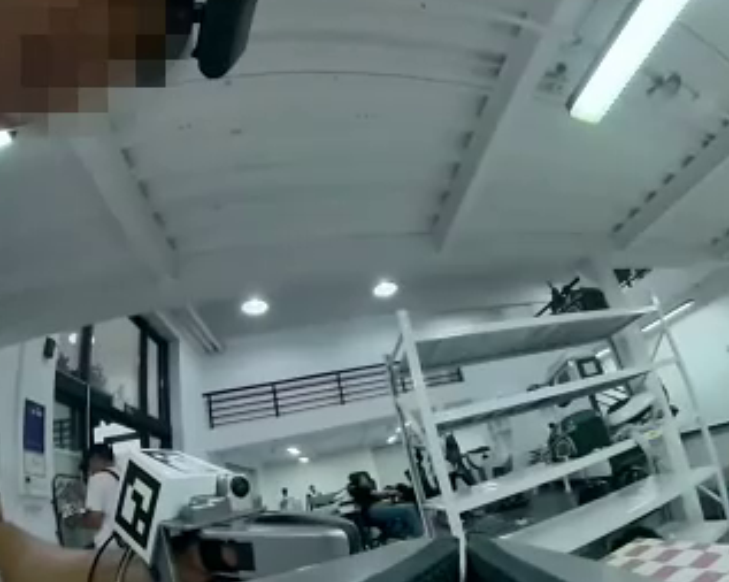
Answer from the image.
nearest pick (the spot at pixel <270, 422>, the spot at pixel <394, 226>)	The spot at pixel <394, 226>
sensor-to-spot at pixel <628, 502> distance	1.43 m
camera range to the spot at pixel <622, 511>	1.33 m
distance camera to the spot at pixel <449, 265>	2.79 m
